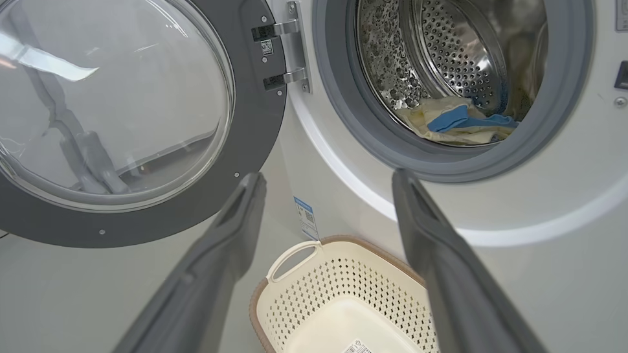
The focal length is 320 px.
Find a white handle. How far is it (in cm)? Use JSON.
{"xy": [309, 244], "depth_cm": 55.4}
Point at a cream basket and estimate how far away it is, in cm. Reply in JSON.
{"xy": [349, 297], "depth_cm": 60.1}
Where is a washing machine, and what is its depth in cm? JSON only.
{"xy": [131, 54], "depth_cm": 37.0}
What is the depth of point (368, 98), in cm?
50.5
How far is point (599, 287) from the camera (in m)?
0.29
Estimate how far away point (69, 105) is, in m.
0.35
